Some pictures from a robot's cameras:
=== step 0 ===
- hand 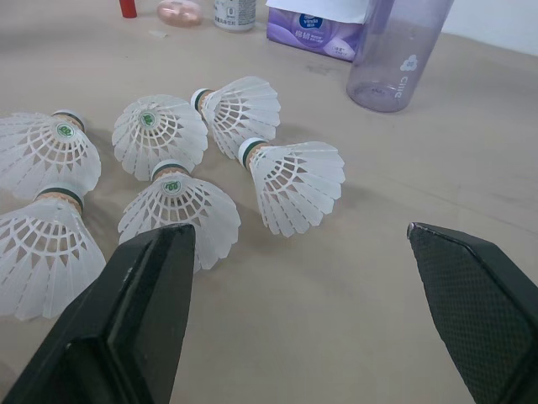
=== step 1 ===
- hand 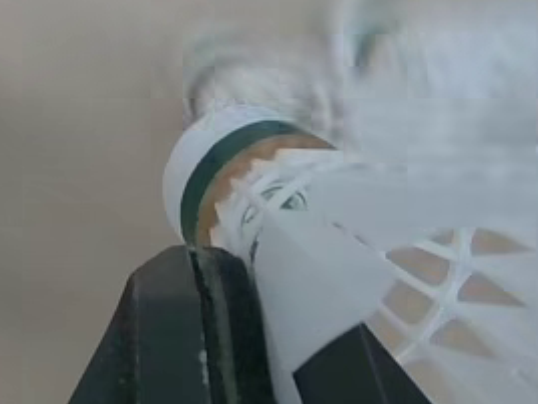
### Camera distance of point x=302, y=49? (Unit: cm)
approx. 27.6 centimeters

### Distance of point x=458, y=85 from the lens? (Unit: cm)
approx. 25.7 centimeters

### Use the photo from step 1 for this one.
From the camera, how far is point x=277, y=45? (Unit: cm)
approx. 27.6 centimeters

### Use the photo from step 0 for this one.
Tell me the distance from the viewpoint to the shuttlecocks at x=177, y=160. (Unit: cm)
approx. 24.1 centimeters

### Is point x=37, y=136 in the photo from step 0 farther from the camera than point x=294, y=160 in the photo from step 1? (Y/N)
Y

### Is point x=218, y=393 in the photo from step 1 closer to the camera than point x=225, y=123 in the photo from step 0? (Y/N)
Y

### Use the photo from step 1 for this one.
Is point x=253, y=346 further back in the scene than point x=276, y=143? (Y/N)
N

